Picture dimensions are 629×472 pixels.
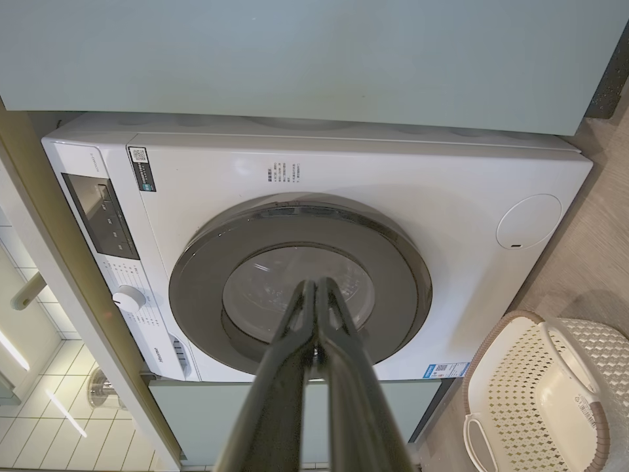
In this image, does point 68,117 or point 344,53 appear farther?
point 68,117

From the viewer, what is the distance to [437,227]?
54.4 cm

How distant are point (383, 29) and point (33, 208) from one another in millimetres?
572

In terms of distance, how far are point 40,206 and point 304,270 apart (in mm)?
443

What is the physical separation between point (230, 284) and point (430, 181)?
0.39 m

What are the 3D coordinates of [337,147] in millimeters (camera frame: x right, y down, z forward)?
(32, -126, 452)

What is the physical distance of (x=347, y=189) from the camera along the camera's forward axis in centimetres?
48.8

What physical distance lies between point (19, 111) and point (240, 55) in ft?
1.10

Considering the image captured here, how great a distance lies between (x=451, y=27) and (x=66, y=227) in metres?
0.66

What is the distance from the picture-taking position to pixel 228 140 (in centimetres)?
44.4

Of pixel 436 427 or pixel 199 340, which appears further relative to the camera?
pixel 436 427

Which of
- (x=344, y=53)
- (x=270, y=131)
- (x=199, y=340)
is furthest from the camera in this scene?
(x=199, y=340)

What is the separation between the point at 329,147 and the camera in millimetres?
451

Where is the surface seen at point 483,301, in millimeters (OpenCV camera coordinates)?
(359, 140, 676)

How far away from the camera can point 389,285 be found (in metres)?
0.58

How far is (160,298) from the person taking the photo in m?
0.62

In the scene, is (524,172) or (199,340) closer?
(524,172)

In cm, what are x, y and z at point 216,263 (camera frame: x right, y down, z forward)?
(-16.4, 4.7, 53.8)

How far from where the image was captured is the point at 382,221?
0.48 metres

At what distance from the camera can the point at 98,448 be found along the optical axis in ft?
3.99

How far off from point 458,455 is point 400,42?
116.1cm

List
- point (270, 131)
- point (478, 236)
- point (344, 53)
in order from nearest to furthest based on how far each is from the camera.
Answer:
point (344, 53)
point (270, 131)
point (478, 236)

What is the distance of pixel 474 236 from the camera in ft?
1.85
